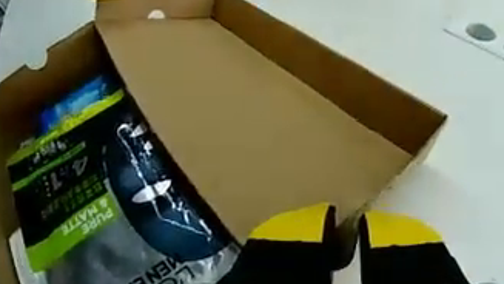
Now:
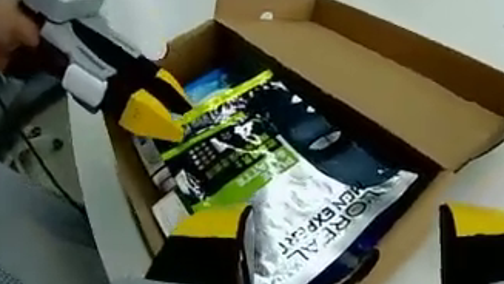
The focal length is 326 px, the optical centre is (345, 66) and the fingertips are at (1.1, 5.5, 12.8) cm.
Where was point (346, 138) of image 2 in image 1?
[174, 190]
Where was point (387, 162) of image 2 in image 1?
[218, 230]
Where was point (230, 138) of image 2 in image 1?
[67, 174]
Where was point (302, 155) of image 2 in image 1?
[123, 207]
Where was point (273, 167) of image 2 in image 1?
[93, 218]
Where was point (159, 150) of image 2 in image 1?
[11, 178]
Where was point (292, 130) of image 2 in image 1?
[119, 174]
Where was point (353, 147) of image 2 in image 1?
[178, 205]
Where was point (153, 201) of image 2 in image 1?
[9, 233]
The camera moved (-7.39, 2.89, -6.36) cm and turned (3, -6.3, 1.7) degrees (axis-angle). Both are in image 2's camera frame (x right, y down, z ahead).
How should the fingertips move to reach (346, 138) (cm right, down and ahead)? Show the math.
Match in image 1: (174, 190)
Lens distortion: too large to triangulate
Depth by eye ≈ 21.7 cm
Right of the camera = (x - centre x) · depth / focal length = (346 - 345) · 21.7 / 326 = 0.1 cm
Down from the camera = (y - centre y) · depth / focal length = (138 - 66) · 21.7 / 326 = 4.8 cm
From the fingertips = (right, down, depth) - fingertips = (0.1, 4.8, 21.7) - (1.1, 5.5, 12.8) = (-1.0, -0.7, 8.9) cm
Would closing now pinch that exact spot? no
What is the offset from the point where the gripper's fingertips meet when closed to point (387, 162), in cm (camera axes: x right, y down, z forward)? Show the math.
Match in image 1: (218, 230)
Lens distortion: too large to triangulate
Depth by eye ≈ 20.0 cm
Right of the camera ≈ 2.7 cm
Down from the camera ≈ 6.2 cm
From the fingertips = (right, down, depth) - fingertips = (2.7, 6.2, 20.0) - (1.1, 5.5, 12.8) = (1.6, 0.7, 7.2) cm
Would closing now pinch that exact spot? no
